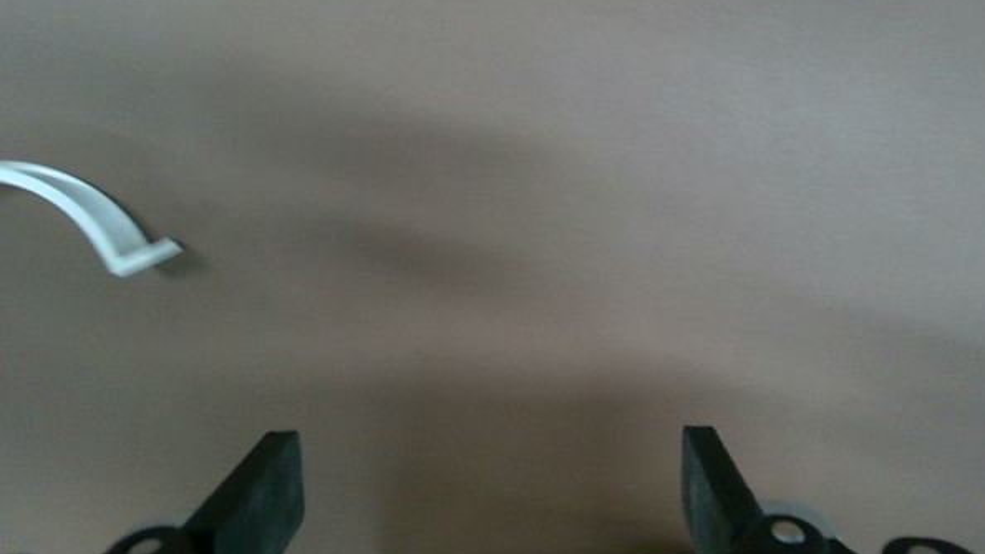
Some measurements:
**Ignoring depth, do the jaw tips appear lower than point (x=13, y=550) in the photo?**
no

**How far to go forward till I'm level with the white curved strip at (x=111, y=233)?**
19.4cm

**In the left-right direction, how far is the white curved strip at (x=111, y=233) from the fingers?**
22.7cm left

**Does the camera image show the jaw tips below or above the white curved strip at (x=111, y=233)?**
below

